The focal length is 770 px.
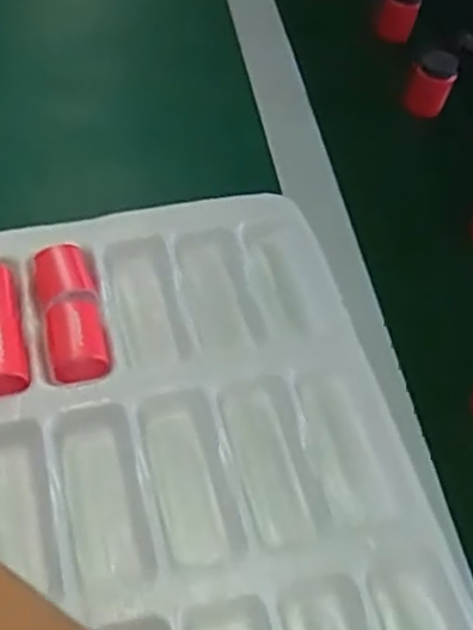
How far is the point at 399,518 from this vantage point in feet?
1.308

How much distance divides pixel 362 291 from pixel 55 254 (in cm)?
19.4

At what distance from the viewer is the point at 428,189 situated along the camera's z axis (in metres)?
0.856

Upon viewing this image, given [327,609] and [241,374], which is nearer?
[327,609]

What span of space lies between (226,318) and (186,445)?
0.082 metres

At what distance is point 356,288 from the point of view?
1.640ft

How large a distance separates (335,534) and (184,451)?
9.0 cm

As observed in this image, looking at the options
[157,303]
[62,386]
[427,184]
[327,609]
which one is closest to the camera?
[327,609]

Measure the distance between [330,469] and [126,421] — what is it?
0.362 feet

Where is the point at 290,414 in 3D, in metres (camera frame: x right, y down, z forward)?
(0.029, 0.053, 0.427)

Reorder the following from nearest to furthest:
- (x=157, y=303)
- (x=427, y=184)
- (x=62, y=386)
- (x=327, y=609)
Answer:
(x=327, y=609)
(x=62, y=386)
(x=157, y=303)
(x=427, y=184)

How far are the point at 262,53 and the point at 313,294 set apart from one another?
0.897 ft

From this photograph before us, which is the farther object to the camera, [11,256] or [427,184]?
[427,184]

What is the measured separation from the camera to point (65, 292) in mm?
433

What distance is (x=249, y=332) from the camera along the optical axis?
1.508 feet

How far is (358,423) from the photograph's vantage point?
1.385ft

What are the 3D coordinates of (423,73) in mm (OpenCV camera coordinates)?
(141, -182, 578)

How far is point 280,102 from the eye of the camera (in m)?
0.598

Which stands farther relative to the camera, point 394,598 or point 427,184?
point 427,184

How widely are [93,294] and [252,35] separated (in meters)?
0.340

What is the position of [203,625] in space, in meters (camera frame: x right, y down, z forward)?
(-0.016, 0.142, 0.367)

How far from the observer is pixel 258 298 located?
0.472 meters

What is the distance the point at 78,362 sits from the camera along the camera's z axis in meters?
0.426
